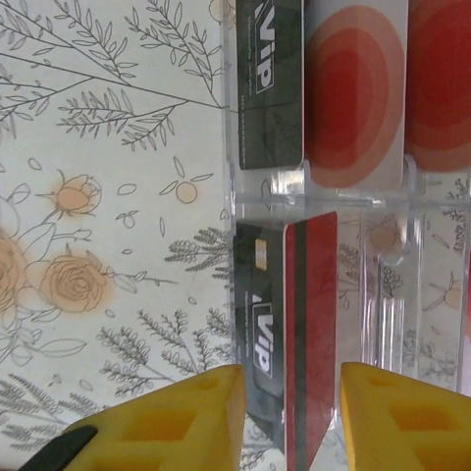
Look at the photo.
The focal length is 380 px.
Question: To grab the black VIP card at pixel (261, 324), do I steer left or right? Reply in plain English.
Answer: Relative to my fingers, the black VIP card at pixel (261, 324) is on my left.

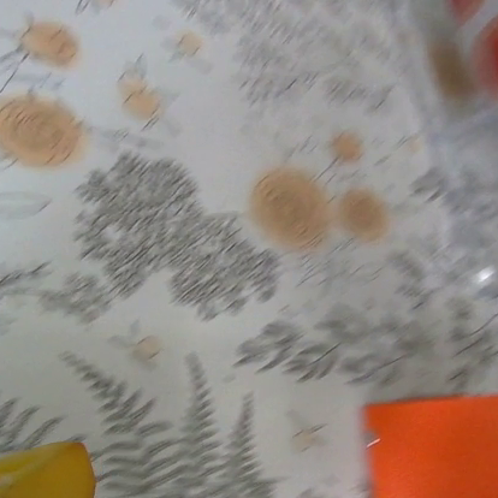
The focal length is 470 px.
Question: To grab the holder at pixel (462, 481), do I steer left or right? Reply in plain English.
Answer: Relative to my fingers, the holder at pixel (462, 481) is on my right.

